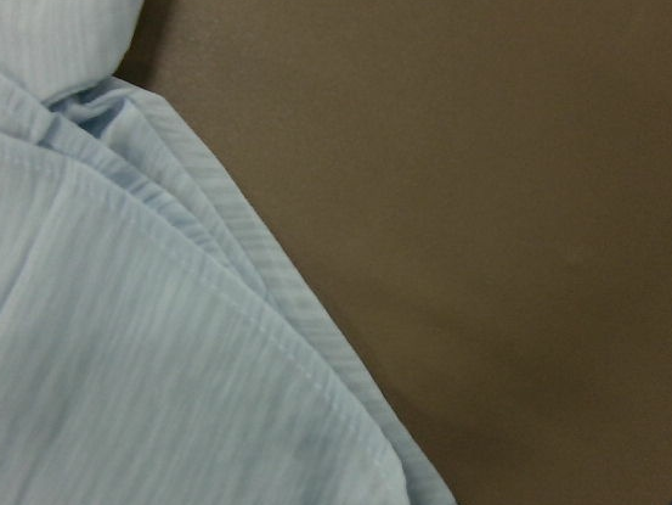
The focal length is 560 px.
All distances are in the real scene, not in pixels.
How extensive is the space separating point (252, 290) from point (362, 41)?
0.273 ft

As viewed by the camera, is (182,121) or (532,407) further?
(182,121)

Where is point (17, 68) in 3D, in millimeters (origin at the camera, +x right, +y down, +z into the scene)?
(-99, -57, 172)

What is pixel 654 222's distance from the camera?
15.7 centimetres

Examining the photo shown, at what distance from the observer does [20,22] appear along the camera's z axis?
175 millimetres

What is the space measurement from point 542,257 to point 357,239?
0.052m

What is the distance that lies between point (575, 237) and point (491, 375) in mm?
45

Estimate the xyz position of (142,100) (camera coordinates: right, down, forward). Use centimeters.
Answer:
(-5.9, -4.6, 17.0)

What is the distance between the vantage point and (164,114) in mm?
172

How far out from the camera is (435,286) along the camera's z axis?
16.1cm

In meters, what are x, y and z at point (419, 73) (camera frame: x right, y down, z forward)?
(0.025, -0.054, 0.170)

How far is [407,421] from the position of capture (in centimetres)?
15.6

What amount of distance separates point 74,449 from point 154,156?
0.089m

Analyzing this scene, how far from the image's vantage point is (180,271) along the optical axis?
163mm

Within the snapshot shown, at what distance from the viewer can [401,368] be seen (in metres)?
0.159

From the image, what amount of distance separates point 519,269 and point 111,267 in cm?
11.8

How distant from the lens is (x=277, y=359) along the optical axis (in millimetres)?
157

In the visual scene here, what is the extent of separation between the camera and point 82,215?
0.165 m

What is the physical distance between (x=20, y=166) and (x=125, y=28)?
5.3cm
